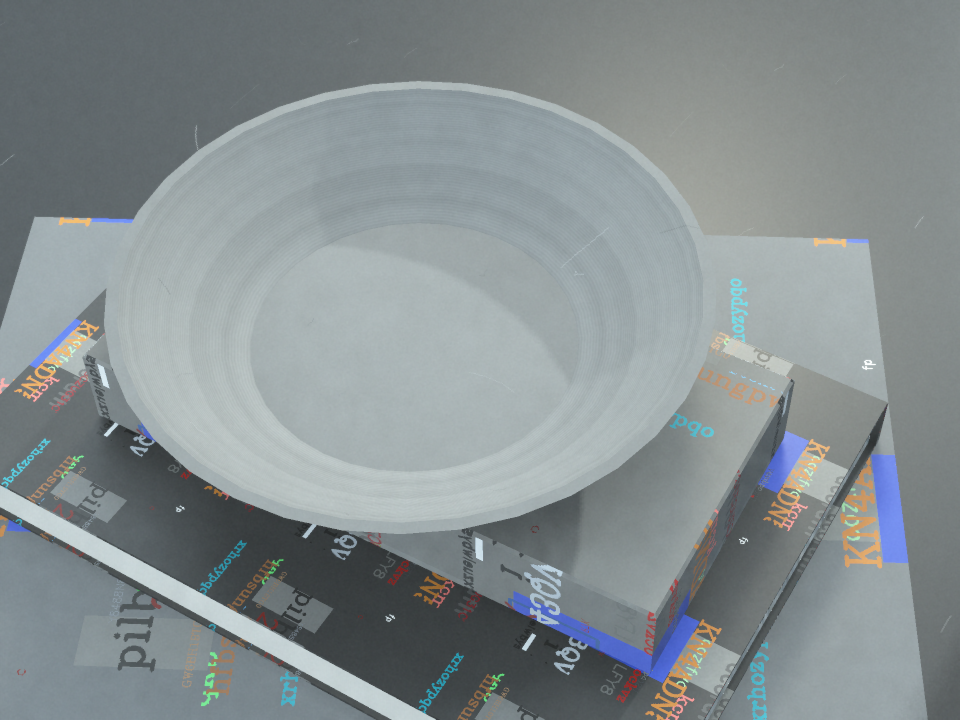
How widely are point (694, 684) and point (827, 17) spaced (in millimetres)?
308

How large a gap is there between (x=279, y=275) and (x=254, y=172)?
0.03m

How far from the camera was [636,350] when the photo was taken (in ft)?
1.38

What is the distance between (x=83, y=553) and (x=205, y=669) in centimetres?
4.8

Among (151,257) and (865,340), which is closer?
(151,257)

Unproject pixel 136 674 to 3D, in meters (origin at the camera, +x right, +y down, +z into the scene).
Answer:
(-0.084, 0.077, 0.429)

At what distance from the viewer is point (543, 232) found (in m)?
0.45

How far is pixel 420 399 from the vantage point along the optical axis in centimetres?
42.3

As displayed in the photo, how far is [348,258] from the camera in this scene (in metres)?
0.45

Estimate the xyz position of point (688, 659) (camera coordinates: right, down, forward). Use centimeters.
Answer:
(4.9, 7.0, 40.9)

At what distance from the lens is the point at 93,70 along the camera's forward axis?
2.024ft

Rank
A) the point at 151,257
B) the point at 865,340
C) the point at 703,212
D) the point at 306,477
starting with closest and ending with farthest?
the point at 306,477 < the point at 151,257 < the point at 865,340 < the point at 703,212

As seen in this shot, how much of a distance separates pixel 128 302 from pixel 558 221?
11.2 centimetres

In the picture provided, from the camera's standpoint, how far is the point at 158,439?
0.39 metres

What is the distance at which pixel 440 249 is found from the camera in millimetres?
456

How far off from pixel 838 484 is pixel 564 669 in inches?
3.45

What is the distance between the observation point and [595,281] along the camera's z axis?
44.2 centimetres

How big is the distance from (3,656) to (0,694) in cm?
1.1

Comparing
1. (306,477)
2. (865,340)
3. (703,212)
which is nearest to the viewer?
(306,477)

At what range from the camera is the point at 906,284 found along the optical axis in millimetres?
545

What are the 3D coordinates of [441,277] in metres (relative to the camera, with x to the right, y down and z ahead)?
(-0.010, -0.021, 0.449)

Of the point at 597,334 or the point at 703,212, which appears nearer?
the point at 597,334

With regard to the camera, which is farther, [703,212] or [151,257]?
[703,212]
